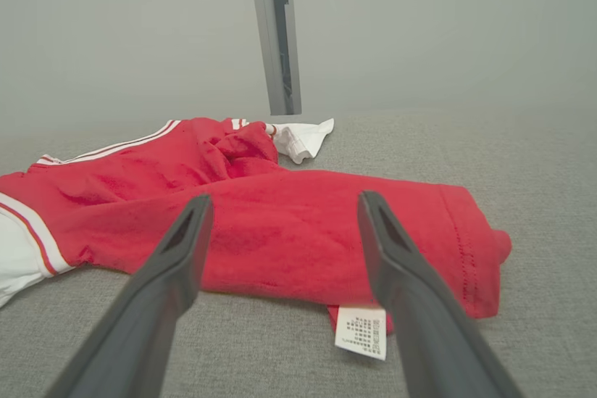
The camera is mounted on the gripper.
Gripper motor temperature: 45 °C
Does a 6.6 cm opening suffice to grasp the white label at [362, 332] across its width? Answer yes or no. Yes.
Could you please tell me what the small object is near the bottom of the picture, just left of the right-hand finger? It is a white label with dark printing on it.
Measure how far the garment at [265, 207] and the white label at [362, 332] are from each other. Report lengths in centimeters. Measured point to point, the garment at [265, 207] and the white label at [362, 332] are 9.6 cm apart.
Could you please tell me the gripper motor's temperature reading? The gripper motor temperature reads 45 °C.
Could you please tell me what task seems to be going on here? The gripper seems to be about to handle or fold a red and white garment.
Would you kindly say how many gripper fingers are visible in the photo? There are two gripper fingers visible.
